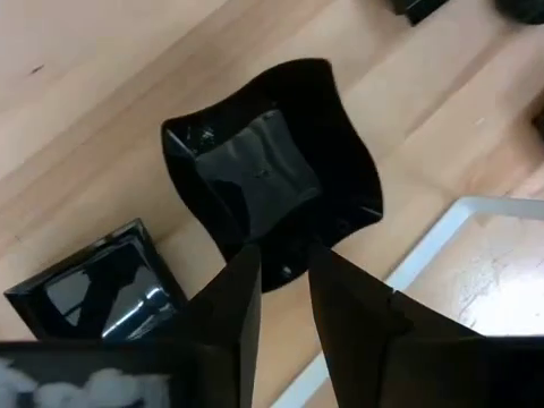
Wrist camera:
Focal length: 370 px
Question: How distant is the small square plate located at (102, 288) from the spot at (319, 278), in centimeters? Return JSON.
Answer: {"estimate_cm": 11.5}

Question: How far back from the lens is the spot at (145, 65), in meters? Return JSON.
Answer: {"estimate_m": 0.170}

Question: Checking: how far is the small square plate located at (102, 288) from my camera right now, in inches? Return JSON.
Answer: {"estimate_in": 6.5}

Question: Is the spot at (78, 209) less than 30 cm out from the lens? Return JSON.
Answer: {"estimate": true}

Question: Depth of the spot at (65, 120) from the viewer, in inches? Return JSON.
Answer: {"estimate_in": 6.3}

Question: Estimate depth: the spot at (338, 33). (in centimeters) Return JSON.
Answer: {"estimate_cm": 20.4}

